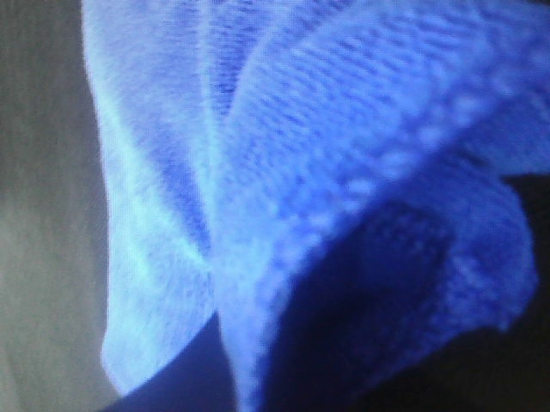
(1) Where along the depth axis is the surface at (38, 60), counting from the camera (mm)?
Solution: That's 189 millimeters.
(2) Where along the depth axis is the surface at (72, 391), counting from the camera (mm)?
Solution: That's 249 millimeters.
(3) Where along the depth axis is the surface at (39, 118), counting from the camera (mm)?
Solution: That's 200 millimeters.
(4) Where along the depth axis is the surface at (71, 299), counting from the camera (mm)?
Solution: That's 223 millimeters.
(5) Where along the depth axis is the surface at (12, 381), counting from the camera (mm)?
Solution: That's 324 millimeters.
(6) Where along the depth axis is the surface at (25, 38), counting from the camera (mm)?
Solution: That's 192 millimeters.
